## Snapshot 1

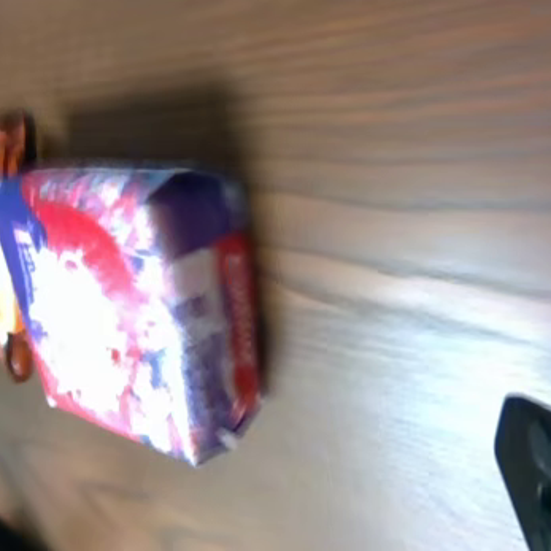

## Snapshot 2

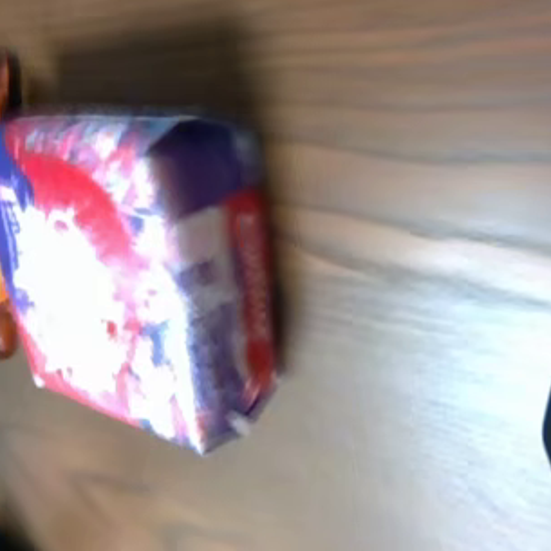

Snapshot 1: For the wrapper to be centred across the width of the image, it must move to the right.
